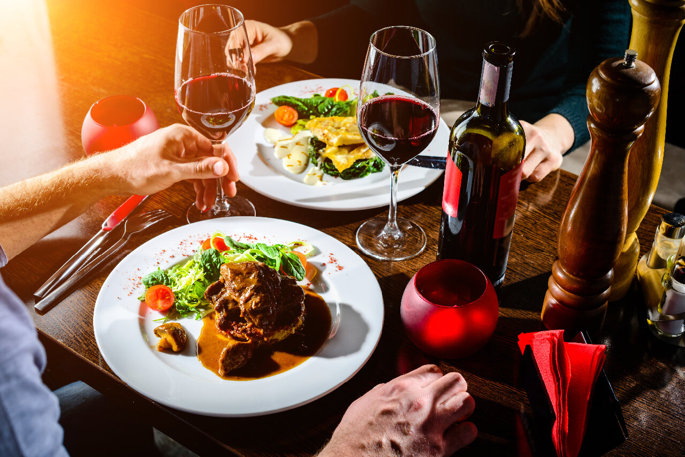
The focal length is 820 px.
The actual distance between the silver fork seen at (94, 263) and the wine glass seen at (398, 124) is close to 14.6 inches.
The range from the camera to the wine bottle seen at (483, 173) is 31.1 inches.
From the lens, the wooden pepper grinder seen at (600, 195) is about 29.3 inches away.
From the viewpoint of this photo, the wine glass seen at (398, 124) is 33.9 inches away.
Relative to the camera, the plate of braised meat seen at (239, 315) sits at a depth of 32.4 inches.
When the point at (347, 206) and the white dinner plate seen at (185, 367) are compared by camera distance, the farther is the point at (347, 206).
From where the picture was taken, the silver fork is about 36.0 inches away.
